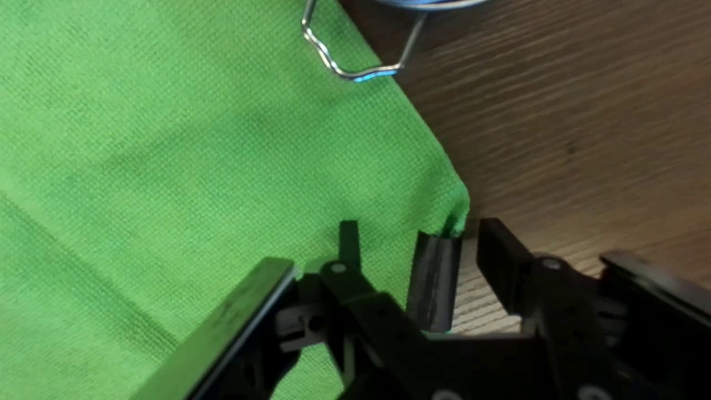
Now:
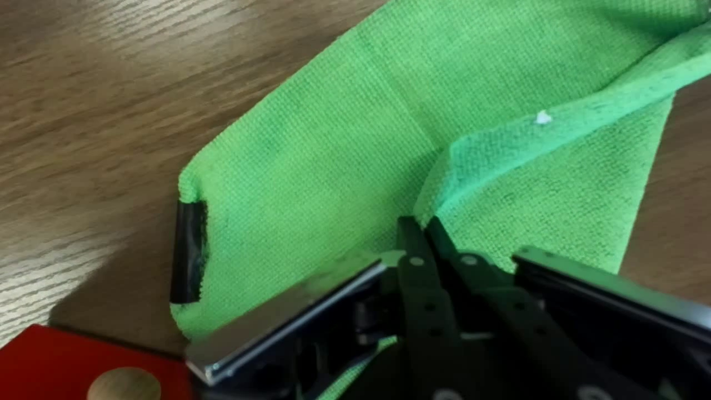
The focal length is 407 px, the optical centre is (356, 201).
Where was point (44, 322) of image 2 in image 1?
out of view
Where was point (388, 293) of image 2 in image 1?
on the gripper
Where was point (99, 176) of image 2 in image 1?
out of view
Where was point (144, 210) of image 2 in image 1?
out of view
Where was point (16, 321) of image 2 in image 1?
out of view
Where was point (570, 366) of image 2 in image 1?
on the gripper
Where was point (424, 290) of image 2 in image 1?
on the gripper
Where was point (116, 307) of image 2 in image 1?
out of view
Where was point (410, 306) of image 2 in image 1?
on the gripper
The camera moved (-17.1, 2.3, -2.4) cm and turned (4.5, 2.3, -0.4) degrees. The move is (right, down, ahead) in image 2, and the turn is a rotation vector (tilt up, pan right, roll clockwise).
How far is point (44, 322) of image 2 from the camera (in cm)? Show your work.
Match in image 1: out of view, so can't triangulate
Depth by eye ≈ 19.8 cm
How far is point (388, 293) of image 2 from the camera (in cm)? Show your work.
Match in image 1: it moves with the camera, so can't triangulate
Depth by eye ≈ 11.7 cm
